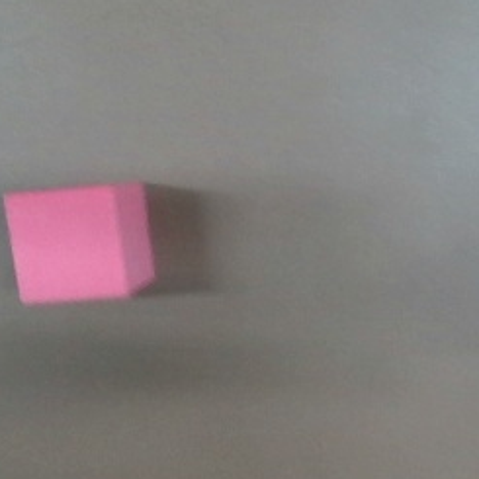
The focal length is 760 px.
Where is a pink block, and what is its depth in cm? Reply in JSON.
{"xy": [81, 241], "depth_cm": 39.4}
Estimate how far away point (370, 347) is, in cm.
46.2
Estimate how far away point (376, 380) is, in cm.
46.6
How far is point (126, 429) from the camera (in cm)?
48.6
